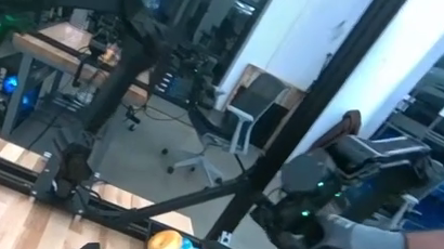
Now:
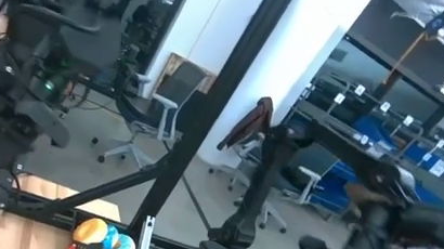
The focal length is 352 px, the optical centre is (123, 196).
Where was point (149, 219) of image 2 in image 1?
[225, 234]
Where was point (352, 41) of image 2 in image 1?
out of view
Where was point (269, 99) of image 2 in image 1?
[356, 112]
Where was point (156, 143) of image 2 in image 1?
[228, 156]
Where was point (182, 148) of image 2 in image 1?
[265, 164]
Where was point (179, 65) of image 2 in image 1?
[256, 77]
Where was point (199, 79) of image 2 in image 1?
[278, 91]
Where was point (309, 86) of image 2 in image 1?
[407, 98]
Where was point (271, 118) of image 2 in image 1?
[358, 133]
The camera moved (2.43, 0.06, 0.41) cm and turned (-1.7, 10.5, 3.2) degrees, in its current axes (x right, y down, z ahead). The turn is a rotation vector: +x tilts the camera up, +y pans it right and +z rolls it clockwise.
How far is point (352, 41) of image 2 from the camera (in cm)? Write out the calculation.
In image 1: out of view, so can't triangulate
Depth by eye ≈ 444.8 cm
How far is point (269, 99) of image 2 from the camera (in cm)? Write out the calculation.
In image 1: (356, 112)
Lens distortion: small
Without the rotation = (356, 112) rotated by (1.7, -10.5, -3.2) degrees = (269, 99)
Disparity in x = 269 - 269 = 0 px, too small to triangulate
Depth by eye ≈ 453.1 cm
